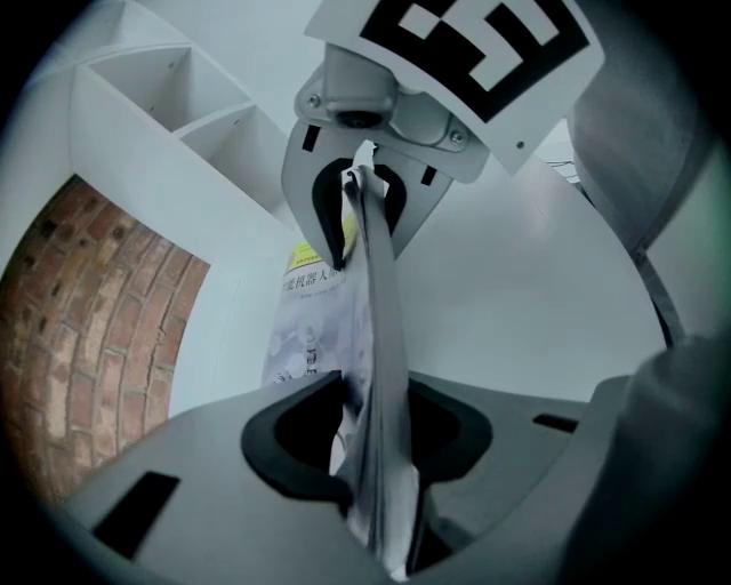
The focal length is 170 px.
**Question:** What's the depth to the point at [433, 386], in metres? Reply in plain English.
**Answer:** About 0.070 m.

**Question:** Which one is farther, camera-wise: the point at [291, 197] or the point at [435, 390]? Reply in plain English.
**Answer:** The point at [291, 197] is the more distant one.

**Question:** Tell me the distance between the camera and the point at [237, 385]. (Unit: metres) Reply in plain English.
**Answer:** Around 0.182 m.

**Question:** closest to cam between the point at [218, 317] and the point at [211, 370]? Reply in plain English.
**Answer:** The point at [211, 370], by the look of it.

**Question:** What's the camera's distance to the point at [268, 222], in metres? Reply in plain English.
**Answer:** The depth is 0.236 m.

